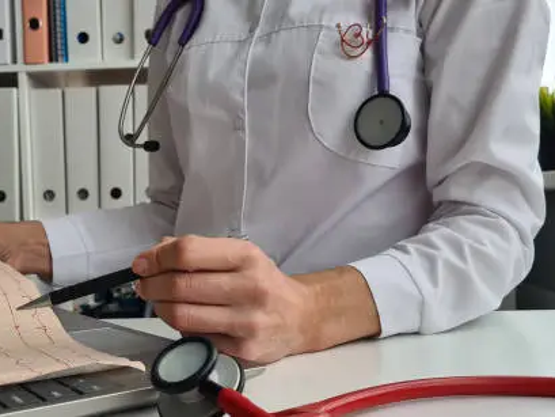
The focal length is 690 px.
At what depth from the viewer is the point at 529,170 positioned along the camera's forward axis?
2.05 feet

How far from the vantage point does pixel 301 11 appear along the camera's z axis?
29.4 inches

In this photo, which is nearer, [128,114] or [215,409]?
[215,409]

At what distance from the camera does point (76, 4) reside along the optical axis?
1546 millimetres

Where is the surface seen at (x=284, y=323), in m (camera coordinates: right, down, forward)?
(0.00, 0.08, 0.48)

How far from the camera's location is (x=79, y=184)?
1543 mm

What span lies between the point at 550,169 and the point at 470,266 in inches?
34.1

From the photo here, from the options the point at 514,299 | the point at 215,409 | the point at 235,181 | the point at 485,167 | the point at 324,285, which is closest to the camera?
the point at 215,409

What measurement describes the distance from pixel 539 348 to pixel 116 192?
3.85ft

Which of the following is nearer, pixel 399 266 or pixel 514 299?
pixel 399 266

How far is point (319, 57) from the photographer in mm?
731

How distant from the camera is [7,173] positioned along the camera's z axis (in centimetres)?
155

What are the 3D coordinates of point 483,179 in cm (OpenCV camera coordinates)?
(19, -3, 64)

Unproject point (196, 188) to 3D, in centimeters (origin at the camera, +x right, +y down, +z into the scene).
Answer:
(-10, -2, 84)

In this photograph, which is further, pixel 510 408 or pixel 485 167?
pixel 485 167

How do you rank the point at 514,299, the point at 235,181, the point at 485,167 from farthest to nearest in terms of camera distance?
the point at 514,299, the point at 235,181, the point at 485,167

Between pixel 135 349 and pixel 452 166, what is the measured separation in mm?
344

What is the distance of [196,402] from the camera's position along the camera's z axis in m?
0.34

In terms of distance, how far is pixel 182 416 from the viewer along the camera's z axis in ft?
1.08

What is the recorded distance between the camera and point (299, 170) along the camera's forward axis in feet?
2.44

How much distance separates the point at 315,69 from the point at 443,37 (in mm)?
133

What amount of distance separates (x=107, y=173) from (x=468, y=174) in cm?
105

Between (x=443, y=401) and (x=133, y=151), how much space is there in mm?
1253
